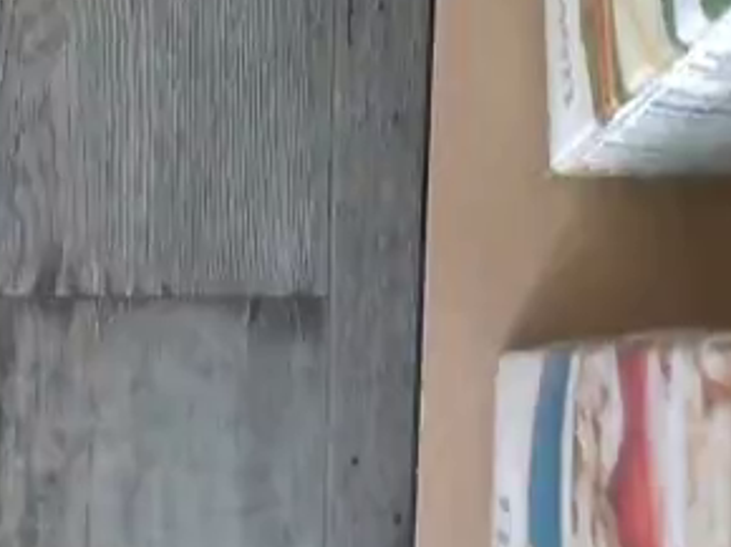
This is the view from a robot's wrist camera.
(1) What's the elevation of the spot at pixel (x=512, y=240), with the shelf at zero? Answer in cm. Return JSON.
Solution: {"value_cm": 0.0}
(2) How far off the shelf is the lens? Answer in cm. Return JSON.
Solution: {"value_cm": 36.6}
